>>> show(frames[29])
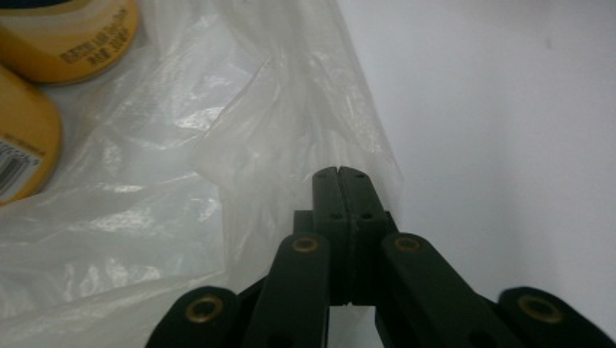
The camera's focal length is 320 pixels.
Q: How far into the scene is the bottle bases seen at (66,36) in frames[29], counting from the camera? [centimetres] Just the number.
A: 11.6
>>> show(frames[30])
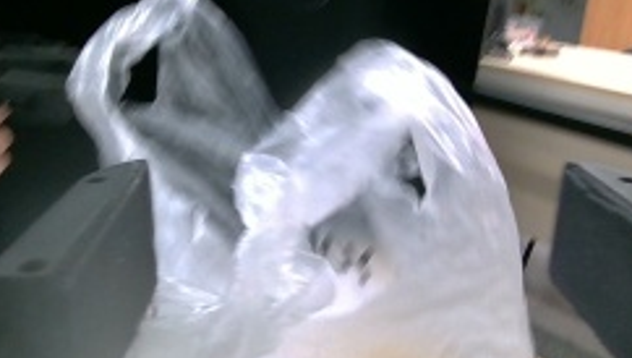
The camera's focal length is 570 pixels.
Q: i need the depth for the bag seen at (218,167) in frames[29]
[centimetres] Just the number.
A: 11.6
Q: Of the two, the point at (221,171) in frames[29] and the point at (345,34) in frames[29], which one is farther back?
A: point at (345,34) in frames[29]
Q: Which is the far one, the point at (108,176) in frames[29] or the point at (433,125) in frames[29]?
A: point at (433,125) in frames[29]
